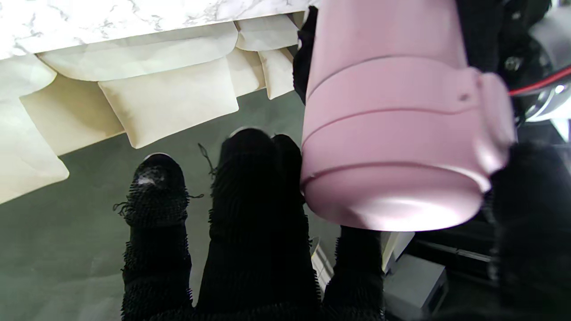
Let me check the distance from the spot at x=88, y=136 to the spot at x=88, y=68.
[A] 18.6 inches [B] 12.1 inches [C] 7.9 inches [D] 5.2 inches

D

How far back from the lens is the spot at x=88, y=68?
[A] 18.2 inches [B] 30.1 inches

A

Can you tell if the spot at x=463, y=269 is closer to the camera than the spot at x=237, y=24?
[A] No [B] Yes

A

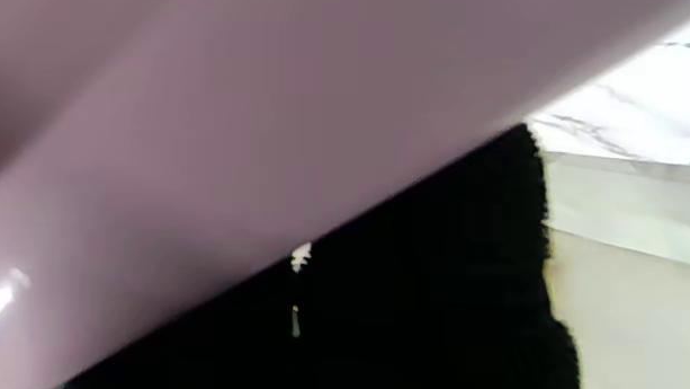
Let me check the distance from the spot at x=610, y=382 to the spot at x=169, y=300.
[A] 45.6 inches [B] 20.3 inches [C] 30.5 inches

B

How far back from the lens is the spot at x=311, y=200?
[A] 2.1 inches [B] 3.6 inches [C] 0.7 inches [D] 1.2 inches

B

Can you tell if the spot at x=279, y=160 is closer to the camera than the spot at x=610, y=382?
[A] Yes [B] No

A

